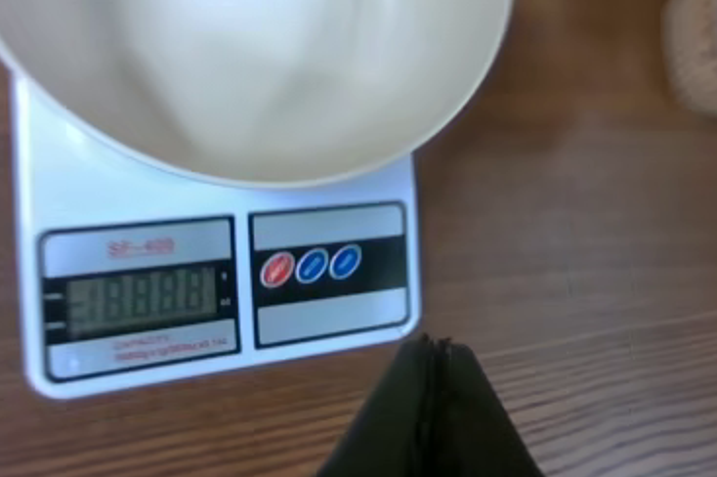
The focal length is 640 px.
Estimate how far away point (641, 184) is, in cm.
36.8
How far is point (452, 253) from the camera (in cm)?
31.4
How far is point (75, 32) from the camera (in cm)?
21.1
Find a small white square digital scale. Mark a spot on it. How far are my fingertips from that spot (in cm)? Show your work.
Where the fingertips would meet: at (436, 375), depth ≈ 9.5 cm
Small white square digital scale: at (192, 276), depth ≈ 24.6 cm
Ahead = object depth - fingertip depth = 24.6 - 9.5 = 15.1 cm
Right of the fingertips ≈ -9.7 cm
Down from the fingertips ≈ 1.5 cm
Total distance = sqrt(ahead^2 + right^2 + down^2) = sqrt(15.1^2 + (-9.7)^2 + 1.5^2) = 18.0 cm
